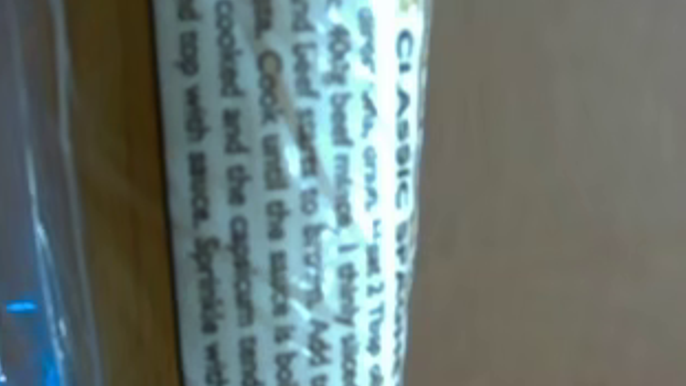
**Question:** Find the depth of point (614, 40). A rough figure will do. Spell it out.
**Answer:** Twenty-three centimetres

**Question:** What's the camera's distance to point (609, 56)? A rough figure will do. Spell it out.
**Answer:** Twenty-three centimetres

**Question:** Work out which of point (424, 221) and point (164, 38) is closer to the camera.
**Answer:** Point (164, 38)

**Question:** Please report the distance between the lens and point (614, 234). A rough figure will do. Spell it out.
**Answer:** Twenty-five centimetres

